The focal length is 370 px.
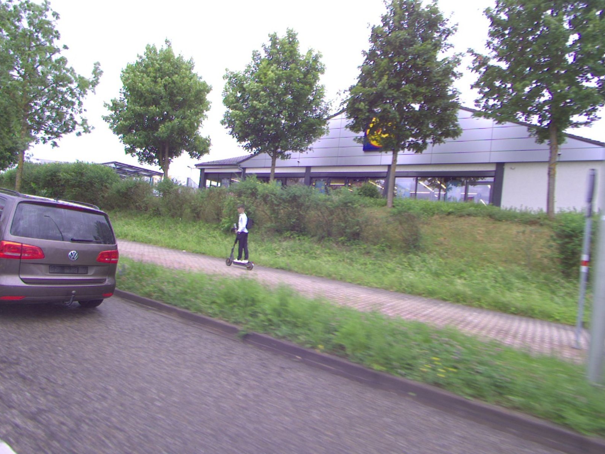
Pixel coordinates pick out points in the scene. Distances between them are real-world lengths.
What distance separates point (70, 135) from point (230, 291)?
38.6 ft

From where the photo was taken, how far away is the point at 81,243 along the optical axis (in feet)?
17.7

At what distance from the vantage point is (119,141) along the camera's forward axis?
80.7ft

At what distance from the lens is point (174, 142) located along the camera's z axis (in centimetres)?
2654

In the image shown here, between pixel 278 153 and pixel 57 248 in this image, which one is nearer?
pixel 57 248

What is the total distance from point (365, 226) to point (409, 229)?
181cm

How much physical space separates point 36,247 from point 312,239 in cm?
1260

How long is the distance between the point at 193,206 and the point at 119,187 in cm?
598

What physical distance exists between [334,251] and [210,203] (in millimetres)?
7758

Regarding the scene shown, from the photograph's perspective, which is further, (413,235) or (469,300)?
(413,235)

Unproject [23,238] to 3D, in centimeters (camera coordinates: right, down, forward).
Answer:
(-314, 12, 418)

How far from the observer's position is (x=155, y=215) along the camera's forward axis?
22.6m

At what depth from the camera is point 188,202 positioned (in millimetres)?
20589

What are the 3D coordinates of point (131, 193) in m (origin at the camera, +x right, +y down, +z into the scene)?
(-10.65, -2.00, 23.14)

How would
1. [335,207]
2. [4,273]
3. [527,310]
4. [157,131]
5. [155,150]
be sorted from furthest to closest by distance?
[157,131] > [155,150] > [335,207] > [527,310] > [4,273]

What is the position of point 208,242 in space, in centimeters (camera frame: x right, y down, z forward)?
(-385, 62, 1529)

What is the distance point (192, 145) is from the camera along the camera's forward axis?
26.7m

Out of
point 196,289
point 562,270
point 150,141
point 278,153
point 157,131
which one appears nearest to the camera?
point 196,289

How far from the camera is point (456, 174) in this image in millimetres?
22437

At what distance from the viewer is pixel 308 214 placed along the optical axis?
15.9m

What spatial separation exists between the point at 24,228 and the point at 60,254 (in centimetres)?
49

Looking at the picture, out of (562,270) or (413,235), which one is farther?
(413,235)

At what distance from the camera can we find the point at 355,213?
595 inches
